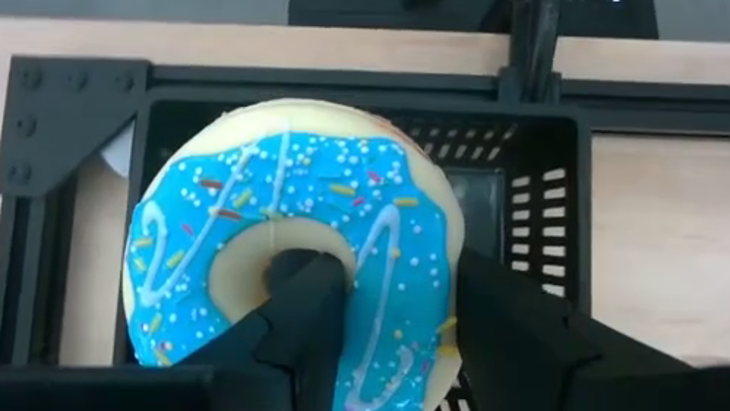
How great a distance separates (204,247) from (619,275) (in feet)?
0.607

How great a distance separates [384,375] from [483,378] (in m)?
0.021

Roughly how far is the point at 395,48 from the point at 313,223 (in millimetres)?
146

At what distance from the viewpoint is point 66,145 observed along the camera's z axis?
7.54 inches

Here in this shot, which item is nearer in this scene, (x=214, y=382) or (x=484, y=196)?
(x=214, y=382)

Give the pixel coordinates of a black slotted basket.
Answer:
[530,214]

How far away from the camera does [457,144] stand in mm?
189

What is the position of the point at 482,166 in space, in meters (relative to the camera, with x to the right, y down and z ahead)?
(0.051, -0.017, 0.207)

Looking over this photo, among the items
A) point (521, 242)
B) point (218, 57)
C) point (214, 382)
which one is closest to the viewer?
point (214, 382)

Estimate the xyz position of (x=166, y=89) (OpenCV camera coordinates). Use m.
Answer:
(-0.072, -0.042, 0.168)

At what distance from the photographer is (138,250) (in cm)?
9.8

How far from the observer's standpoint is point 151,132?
0.169 m

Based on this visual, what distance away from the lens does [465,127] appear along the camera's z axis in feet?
0.572

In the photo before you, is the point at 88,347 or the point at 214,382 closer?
the point at 214,382

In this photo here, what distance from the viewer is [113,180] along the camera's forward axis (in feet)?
0.709

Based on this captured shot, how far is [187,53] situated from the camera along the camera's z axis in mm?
218

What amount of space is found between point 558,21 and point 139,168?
0.164 metres

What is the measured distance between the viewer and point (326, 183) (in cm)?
9.2
